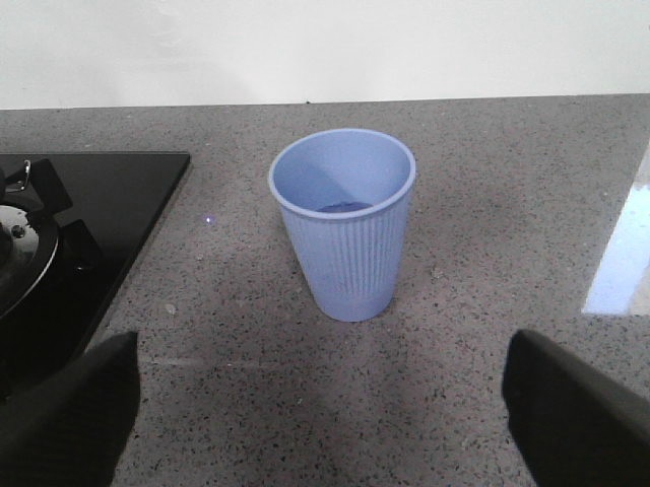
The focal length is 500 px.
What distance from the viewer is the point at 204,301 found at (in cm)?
35.8

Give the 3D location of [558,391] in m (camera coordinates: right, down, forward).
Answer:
(0.043, 0.030, 0.095)

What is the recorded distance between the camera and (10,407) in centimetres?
8.1

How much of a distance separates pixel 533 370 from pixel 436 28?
451 millimetres

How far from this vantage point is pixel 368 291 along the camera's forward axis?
30.2 cm

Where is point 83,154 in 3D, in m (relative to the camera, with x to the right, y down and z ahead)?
(-0.245, -0.078, 0.502)

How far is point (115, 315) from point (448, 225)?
257 mm

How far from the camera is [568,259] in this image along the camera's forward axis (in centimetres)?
35.3

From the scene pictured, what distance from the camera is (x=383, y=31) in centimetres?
49.4

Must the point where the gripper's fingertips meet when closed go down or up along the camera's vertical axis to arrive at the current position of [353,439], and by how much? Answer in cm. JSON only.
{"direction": "down", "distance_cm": 8.2}

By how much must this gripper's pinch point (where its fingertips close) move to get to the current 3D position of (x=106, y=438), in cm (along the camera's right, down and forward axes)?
(-4.4, 0.9, -1.8)

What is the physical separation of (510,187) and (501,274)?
0.329 ft

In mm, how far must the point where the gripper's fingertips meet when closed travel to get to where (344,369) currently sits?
197

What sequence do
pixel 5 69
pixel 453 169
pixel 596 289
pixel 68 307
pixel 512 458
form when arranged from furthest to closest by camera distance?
pixel 5 69
pixel 453 169
pixel 68 307
pixel 596 289
pixel 512 458

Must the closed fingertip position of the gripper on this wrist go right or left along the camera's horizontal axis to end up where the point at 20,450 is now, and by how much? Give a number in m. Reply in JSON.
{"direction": "left", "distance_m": 0.045}

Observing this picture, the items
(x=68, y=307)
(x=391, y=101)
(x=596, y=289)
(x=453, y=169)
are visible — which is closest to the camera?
(x=596, y=289)

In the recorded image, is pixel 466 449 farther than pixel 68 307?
No

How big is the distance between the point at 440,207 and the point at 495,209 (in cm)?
4.3

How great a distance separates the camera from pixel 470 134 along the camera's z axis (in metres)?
0.476

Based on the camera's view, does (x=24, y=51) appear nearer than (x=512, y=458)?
No

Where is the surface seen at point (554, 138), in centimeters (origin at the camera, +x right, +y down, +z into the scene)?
(20.6, -8.6, 45.8)

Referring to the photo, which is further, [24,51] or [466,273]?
[24,51]

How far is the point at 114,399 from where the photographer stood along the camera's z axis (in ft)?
0.334

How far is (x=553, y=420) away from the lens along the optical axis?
0.317 feet

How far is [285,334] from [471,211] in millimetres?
180

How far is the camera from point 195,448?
28.0 cm

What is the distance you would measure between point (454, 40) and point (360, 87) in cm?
10.7
